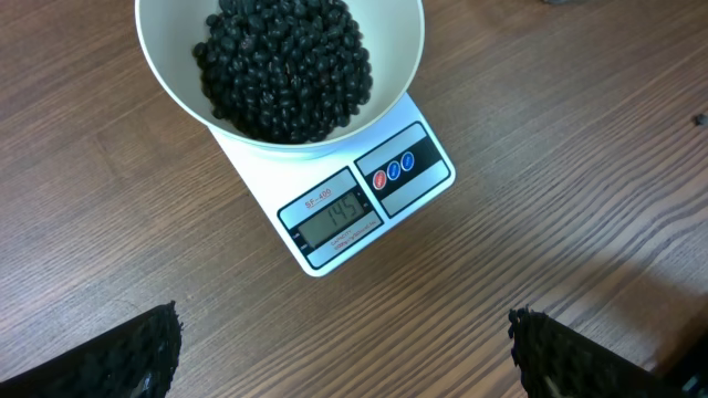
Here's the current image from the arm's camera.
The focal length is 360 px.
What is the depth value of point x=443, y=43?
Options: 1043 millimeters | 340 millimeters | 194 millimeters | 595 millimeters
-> 340 millimeters
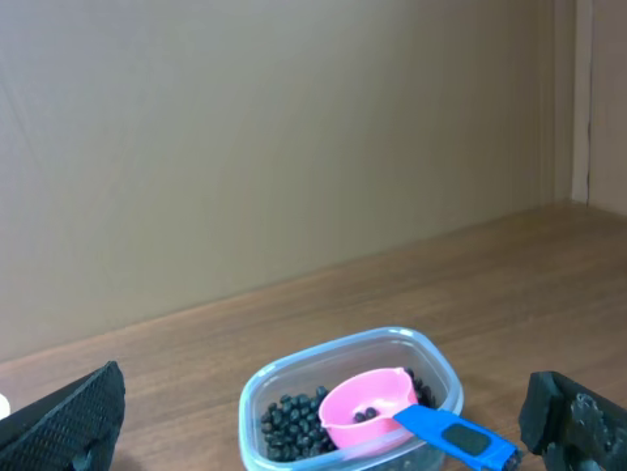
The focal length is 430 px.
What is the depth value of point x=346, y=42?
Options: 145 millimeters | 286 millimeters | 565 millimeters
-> 565 millimeters
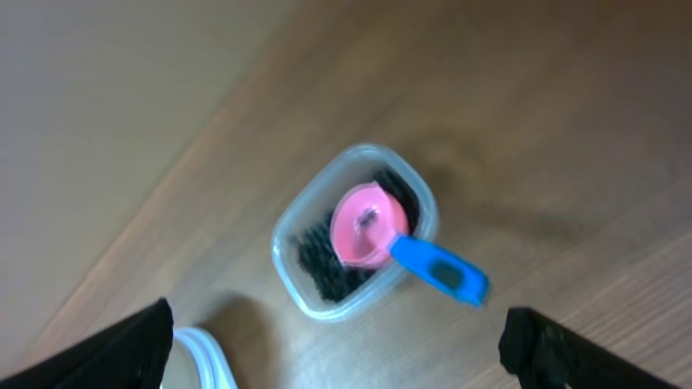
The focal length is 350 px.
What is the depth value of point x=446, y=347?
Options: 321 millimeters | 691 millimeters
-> 321 millimeters
